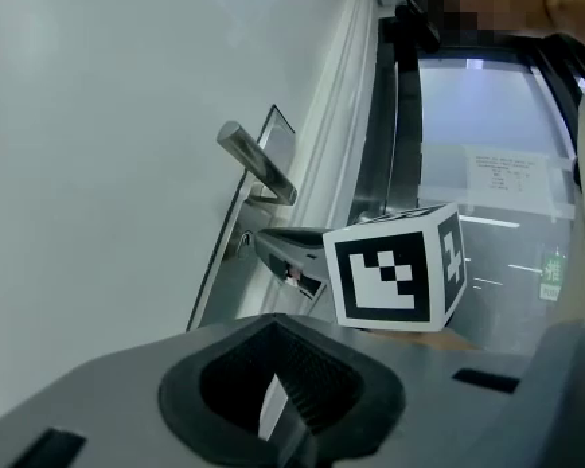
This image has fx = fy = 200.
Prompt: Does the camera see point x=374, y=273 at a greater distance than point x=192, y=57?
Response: No.

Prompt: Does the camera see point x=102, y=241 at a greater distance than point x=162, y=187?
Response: No.

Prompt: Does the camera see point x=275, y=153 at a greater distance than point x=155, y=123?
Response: Yes.

